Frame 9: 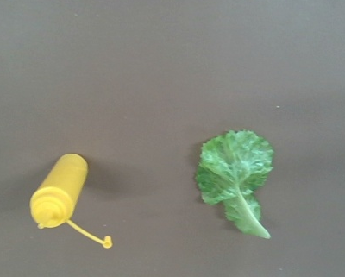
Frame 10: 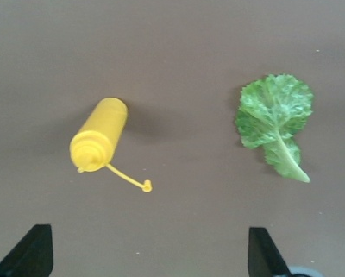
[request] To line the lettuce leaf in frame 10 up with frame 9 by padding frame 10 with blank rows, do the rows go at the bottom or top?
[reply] top
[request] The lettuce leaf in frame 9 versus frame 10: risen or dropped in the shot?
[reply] dropped
